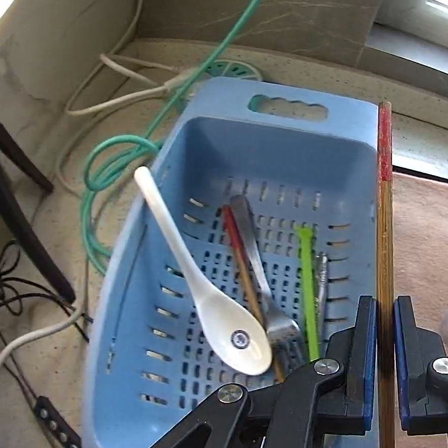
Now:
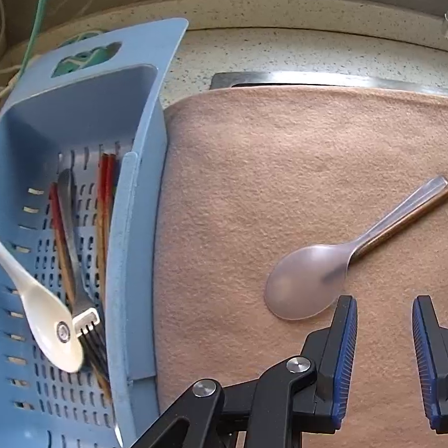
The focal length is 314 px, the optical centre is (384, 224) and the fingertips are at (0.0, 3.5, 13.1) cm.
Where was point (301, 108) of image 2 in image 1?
out of view
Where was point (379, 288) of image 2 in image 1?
out of view
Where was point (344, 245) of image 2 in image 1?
out of view
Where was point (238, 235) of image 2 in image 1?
[425, 289]
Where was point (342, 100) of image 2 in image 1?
out of view
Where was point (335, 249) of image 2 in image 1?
out of view
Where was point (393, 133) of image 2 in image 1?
out of view
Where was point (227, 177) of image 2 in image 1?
[414, 246]
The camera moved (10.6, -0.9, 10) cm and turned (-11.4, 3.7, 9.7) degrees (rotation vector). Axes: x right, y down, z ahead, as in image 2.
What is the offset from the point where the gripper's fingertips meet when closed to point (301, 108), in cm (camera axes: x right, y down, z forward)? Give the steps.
In image 1: out of view, so can't triangulate
Depth by eye ≈ 22.0 cm
Right of the camera ≈ -6.3 cm
Down from the camera ≈ -8.8 cm
From the fingertips = (right, down, depth) - fingertips = (-6.3, -8.8, 22.0) - (0.0, 3.5, 13.1) = (-6.3, -12.3, 8.9) cm
If I closed now, would that point be between the fingertips? no
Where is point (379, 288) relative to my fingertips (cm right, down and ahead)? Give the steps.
In image 1: out of view, so can't triangulate
Depth by eye ≈ 18.3 cm
Right of the camera = (x - centre x) × depth / focal length = (379 - 384) × 18.3 / 314 = -0.3 cm
Down from the camera = (y - centre y) × depth / focal length = (288 - 224) × 18.3 / 314 = 3.7 cm
From the fingertips = (right, down, depth) - fingertips = (-0.3, 3.7, 18.3) - (0.0, 3.5, 13.1) = (-0.3, 0.2, 5.2) cm
If I closed now, would that point be between the fingertips? no
